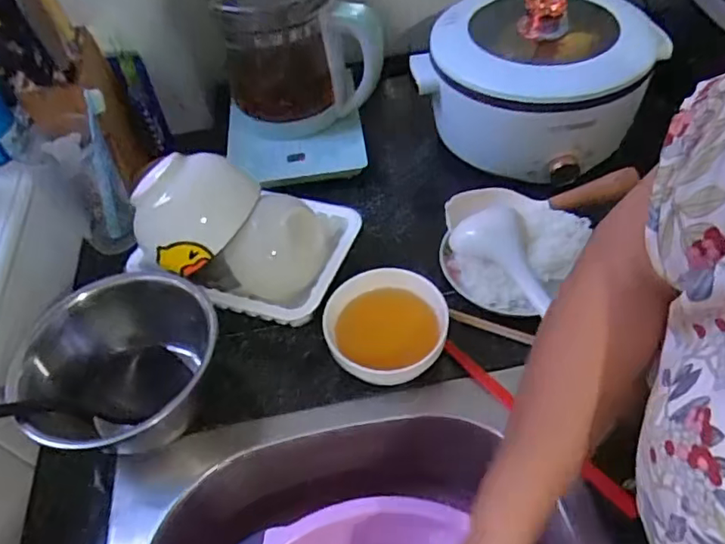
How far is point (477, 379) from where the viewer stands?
0.537 meters

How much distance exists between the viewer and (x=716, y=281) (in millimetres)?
270

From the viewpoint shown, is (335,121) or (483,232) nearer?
(483,232)

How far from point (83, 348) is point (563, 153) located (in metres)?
0.535

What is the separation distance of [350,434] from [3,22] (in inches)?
20.73

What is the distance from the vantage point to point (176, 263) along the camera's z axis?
55.6 cm

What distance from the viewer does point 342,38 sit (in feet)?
2.242

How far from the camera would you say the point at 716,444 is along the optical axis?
0.266 meters

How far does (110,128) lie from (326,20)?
30.4 centimetres

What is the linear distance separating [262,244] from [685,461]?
1.386ft

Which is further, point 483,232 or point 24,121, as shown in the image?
point 24,121

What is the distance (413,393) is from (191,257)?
24.7 cm

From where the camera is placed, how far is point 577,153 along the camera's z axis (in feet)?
2.112

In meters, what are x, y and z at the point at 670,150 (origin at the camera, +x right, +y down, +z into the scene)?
(0.165, -0.065, 0.299)

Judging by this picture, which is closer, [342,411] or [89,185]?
[342,411]

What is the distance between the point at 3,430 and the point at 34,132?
352 millimetres

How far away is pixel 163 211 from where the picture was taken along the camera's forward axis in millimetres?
576

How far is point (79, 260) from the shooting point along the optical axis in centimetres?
68.8

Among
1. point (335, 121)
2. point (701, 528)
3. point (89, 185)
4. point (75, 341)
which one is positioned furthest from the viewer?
point (335, 121)

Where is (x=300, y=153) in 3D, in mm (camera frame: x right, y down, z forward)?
(-79, -153, 736)

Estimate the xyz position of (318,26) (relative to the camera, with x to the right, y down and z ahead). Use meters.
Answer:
(-0.051, -0.288, 0.672)

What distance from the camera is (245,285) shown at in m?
0.588

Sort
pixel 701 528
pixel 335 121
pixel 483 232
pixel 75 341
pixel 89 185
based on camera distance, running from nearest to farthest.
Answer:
pixel 701 528, pixel 75 341, pixel 483 232, pixel 89 185, pixel 335 121
